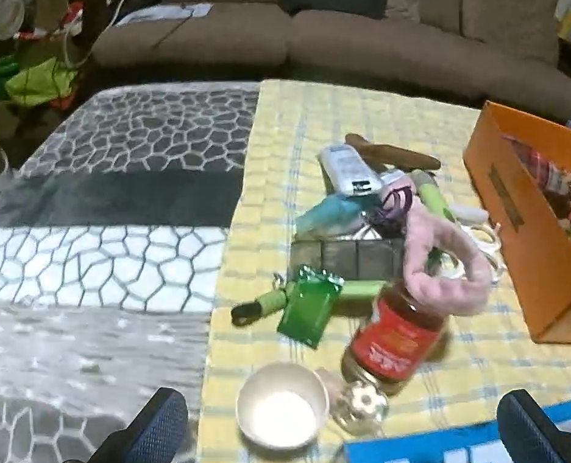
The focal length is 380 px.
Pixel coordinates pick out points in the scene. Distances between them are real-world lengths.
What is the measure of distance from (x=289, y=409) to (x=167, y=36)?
109.3 cm

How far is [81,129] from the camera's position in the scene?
0.494 m

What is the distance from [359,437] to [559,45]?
1947 millimetres

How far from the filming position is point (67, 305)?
0.277 m

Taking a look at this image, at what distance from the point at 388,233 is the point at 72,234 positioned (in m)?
0.301

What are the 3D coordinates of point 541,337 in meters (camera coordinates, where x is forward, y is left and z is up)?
(0.260, -0.220, -0.088)

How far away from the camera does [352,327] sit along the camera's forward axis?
0.888 ft

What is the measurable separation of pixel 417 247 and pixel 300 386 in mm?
122

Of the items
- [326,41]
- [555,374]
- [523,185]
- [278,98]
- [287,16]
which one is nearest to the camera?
[555,374]

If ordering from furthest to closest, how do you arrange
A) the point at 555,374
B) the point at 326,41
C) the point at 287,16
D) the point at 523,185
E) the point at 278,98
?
the point at 287,16
the point at 326,41
the point at 278,98
the point at 523,185
the point at 555,374

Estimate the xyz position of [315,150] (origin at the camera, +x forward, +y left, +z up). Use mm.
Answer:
(454, -35, 100)

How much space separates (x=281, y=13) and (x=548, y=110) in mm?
999

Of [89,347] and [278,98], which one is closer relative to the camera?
[89,347]

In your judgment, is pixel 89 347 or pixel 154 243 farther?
pixel 154 243

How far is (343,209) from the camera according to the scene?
13.15 inches

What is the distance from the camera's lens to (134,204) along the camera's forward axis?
37.1cm

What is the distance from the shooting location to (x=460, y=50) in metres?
1.075

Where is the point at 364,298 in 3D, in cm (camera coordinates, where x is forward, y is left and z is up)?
(25.8, -5.6, -4.7)

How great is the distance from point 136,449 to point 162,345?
0.634 feet

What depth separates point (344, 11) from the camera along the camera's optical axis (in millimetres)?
1189

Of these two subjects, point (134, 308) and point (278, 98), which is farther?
point (278, 98)

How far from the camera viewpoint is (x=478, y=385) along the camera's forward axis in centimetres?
23.5

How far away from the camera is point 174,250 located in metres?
0.327
